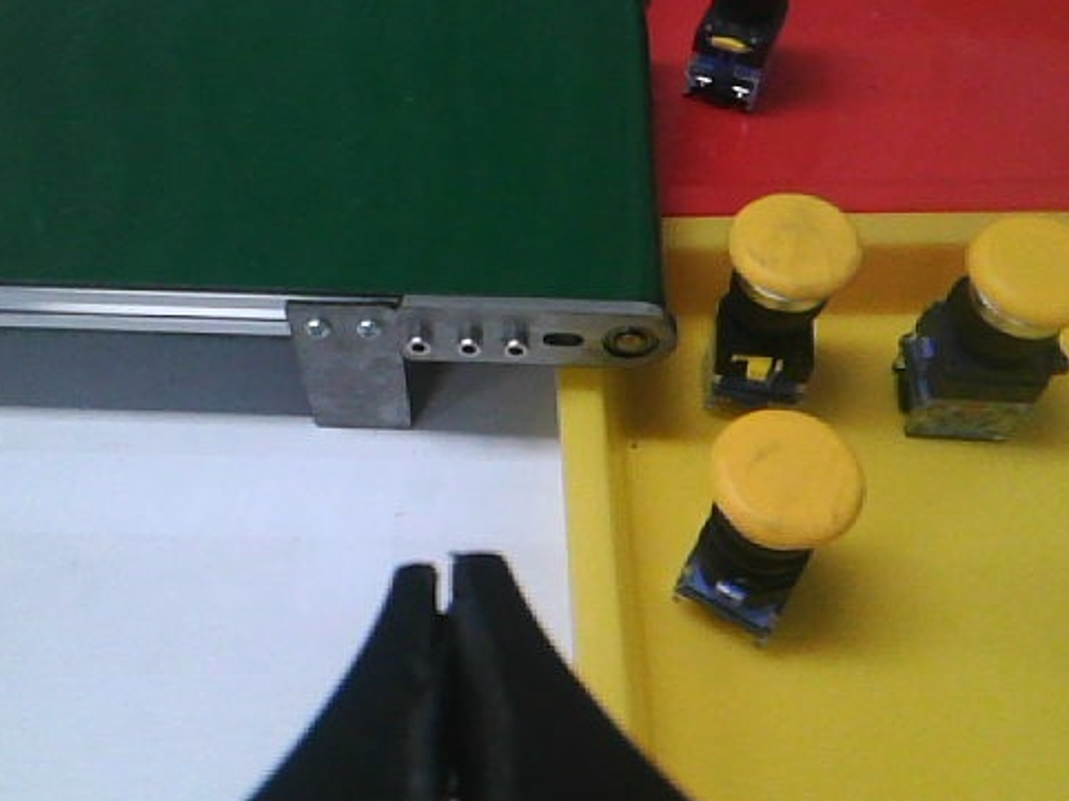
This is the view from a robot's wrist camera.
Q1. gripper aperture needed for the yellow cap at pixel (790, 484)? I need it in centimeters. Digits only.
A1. 3.6

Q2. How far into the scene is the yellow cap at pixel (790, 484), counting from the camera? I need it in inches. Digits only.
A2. 10.7

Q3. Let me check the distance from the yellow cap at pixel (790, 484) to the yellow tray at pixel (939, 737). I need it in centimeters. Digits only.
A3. 10.0

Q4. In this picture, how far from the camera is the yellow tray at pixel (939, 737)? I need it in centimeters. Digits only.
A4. 30.8

